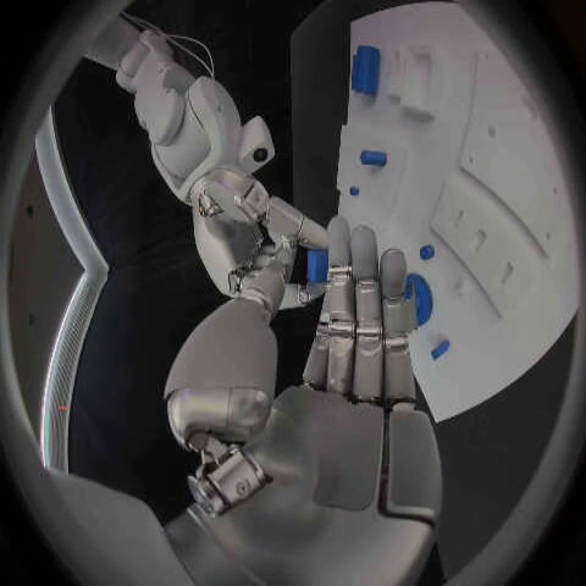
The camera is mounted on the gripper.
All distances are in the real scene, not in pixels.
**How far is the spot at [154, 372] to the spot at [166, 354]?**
Approximately 101 mm.

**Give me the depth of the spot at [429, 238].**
Looks like 161 mm.

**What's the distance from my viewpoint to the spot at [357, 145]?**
Its depth is about 224 mm.

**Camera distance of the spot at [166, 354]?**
Around 660 mm.

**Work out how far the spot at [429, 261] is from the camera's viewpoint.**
The depth is 170 mm.

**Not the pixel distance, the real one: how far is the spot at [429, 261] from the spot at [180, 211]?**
Close to 1670 mm.

